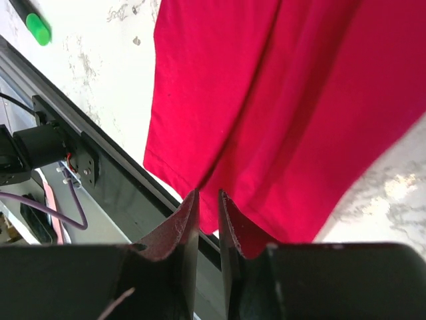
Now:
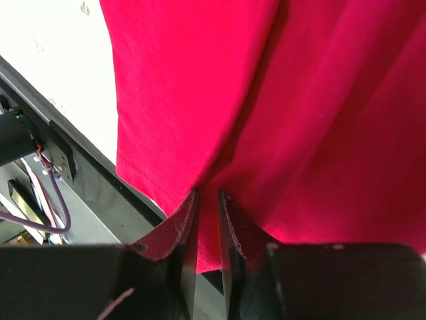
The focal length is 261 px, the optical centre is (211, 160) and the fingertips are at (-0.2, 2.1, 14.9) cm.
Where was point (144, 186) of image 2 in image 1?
[166, 175]
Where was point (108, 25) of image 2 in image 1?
[156, 50]
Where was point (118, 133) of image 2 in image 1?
[149, 131]
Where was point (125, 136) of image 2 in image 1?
[154, 133]
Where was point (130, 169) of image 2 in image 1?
[155, 161]
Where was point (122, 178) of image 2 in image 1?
[147, 170]
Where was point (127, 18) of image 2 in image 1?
[171, 44]
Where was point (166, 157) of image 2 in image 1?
[186, 147]
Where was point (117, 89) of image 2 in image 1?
[154, 96]
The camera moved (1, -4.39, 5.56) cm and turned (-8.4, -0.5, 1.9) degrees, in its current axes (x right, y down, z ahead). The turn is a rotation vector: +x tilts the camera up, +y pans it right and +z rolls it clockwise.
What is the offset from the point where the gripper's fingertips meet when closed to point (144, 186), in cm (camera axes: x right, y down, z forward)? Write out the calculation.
Same point in image 1: (166, 175)
Lens distortion: small
Without the rotation = (166, 175) rotated by (8.4, 0.5, -1.9) degrees = (168, 138)
Disparity in y = 138 − 186 = -48 px
Pixels from centre = 138 − 160 = -22 px
Depth = (focal length × move down − pixels from centre × move ahead) / disparity = (261 × (-4.39) − (-22) × 5.56) / (-48) = (-1145.79 − (-122.32)) / (-48) = -1023.47 / (-48) = 21.3 cm
Right of the camera = (x − centre x) × depth / focal length = (144 − 211) × 21.3 / 261 = -5.5 cm
Down from the camera = (y − centre y) × depth / focal length = (186 − 160) × 21.3 / 261 = 2.1 cm
Offset = (right, down, depth) − fingertips = (-5.5, 2.1, 21.3) − (-0.2, 2.1, 14.9) = (-5.3, 0.0, 6.4) cm
Between the fingers? no
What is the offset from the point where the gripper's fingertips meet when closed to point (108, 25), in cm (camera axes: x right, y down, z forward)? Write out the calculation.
Same point in image 1: (156, 50)
Lens distortion: small
Without the rotation = (156, 50) rotated by (8.4, 0.5, -1.9) degrees = (150, 4)
Disparity in x = 150 − 108 = 42 px
Pixels from centre = 150 − 211 = -61 px
Depth = (focal length × move right − pixels from centre × move ahead) / disparity = (261 × 1 − (-61) × 5.56) / 42 = (261 − (-339.16)) / 42 = 600.16 / 42 = 14.3 cm
Right of the camera = (x − centre x) × depth / focal length = (108 − 211) × 14.3 / 261 = -5.6 cm
Down from the camera = (y − centre y) × depth / focal length = (25 − 160) × 14.3 / 261 = -7.4 cm
Offset = (right, down, depth) − fingertips = (-5.6, -7.4, 14.3) − (-0.2, 2.1, 14.9) = (-5.4, -9.5, -0.6) cm
Between the fingers? no
